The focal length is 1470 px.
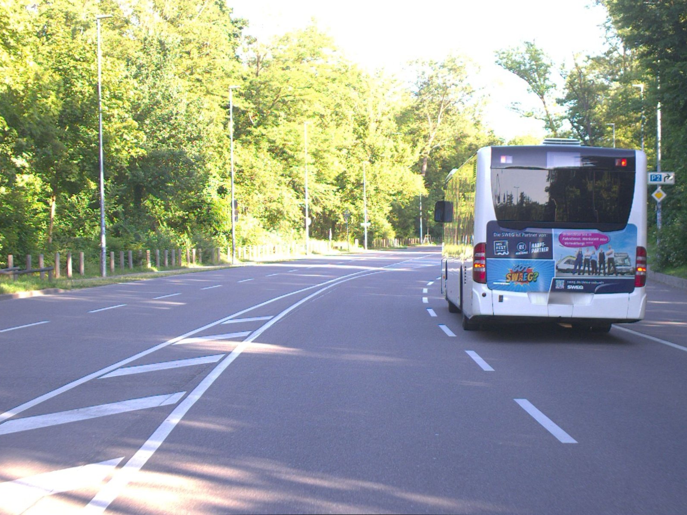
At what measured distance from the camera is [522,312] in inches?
813

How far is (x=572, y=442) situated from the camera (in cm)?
1152

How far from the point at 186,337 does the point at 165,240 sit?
48149 millimetres

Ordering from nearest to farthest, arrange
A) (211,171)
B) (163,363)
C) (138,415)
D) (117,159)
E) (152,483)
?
1. (152,483)
2. (138,415)
3. (163,363)
4. (117,159)
5. (211,171)

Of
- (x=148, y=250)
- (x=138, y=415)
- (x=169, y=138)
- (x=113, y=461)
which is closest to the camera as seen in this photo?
(x=113, y=461)

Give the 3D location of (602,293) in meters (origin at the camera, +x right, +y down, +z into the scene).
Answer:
(3.63, 0.51, 20.62)

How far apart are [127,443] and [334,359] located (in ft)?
26.2

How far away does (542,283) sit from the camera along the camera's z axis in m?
20.6

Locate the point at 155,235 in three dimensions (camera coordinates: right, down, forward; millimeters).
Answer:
(-9008, -1049, 70465)

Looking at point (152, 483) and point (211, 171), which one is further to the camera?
point (211, 171)

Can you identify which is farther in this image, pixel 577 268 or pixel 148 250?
pixel 148 250

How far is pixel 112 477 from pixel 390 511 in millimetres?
2131

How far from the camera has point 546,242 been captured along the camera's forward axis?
812 inches

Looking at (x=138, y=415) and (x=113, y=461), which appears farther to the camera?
(x=138, y=415)

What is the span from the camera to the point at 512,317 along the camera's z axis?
813 inches

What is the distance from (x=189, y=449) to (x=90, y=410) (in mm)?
2619

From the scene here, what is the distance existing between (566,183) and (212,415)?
352 inches

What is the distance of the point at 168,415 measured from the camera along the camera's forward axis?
13.0 m

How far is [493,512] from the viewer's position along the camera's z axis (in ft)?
27.8

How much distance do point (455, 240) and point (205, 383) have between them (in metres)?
16.8

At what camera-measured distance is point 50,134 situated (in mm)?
49438

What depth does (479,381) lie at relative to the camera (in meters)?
16.6

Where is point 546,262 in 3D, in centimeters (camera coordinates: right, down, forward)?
(285, 7, 2066)
